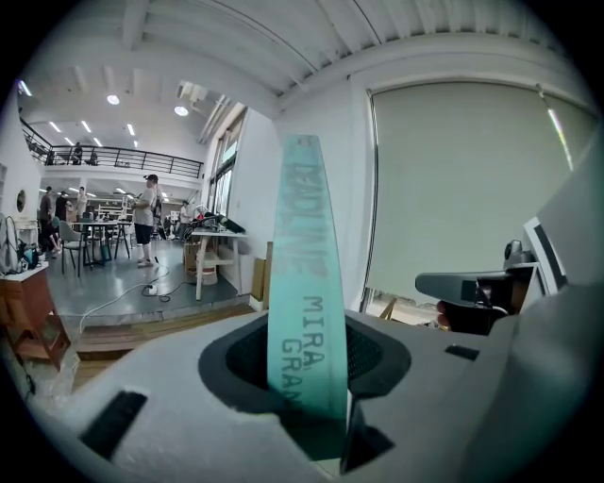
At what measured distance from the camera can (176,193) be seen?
189.02 inches

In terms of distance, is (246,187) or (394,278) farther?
(246,187)

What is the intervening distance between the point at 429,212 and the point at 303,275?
3.673 feet

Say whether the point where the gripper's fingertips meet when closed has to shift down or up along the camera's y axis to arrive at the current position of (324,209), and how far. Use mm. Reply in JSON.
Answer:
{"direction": "up", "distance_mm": 74}

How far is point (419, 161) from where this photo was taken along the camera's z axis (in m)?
0.78

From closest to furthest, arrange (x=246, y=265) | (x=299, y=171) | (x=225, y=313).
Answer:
(x=299, y=171), (x=225, y=313), (x=246, y=265)

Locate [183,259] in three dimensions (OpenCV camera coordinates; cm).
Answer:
(-236.9, 35.6, 234.5)

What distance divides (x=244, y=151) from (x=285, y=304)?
2.76 m

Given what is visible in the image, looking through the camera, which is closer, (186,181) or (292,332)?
(292,332)

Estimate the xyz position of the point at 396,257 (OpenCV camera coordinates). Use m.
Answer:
(0.674, 0.108, 0.911)

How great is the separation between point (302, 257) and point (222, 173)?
4.85 m

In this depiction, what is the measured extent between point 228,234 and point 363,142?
146.0 cm

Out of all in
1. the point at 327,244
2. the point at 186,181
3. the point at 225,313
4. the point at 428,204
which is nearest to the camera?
the point at 327,244

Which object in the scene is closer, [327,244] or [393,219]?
[327,244]

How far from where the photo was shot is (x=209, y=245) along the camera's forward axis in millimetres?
1902

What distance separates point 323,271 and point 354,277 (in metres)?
0.92

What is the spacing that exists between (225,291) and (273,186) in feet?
4.68

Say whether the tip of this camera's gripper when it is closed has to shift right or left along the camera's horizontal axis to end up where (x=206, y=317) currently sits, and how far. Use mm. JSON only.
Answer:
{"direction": "left", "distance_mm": 967}

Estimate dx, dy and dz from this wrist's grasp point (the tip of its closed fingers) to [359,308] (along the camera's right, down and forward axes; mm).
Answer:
(462, 506, 969)

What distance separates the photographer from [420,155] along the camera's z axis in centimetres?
76.4

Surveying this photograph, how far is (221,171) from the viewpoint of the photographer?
12.163ft

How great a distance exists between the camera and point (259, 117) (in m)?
1.88

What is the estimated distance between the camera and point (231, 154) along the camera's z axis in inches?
135.83

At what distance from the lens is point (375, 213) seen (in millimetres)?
1014

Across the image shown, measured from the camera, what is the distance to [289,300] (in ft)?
0.22

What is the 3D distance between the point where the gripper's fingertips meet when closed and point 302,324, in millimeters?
50

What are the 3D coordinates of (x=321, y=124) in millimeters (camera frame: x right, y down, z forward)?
(170, -1069, 1079)
